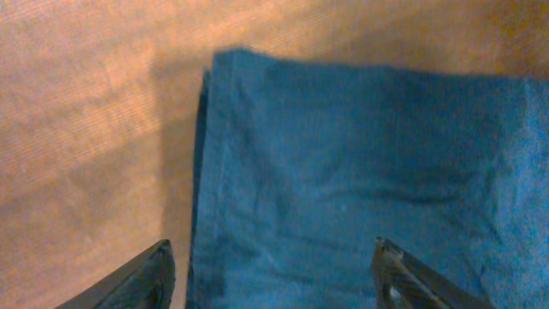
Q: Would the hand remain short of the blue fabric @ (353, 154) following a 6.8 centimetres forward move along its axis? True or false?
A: true
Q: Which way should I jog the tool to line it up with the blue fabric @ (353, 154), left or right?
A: right
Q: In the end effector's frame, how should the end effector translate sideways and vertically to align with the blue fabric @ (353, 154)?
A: right by 6.4 centimetres and down by 2.7 centimetres
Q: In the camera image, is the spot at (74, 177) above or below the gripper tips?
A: above
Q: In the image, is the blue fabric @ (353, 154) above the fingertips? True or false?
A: true
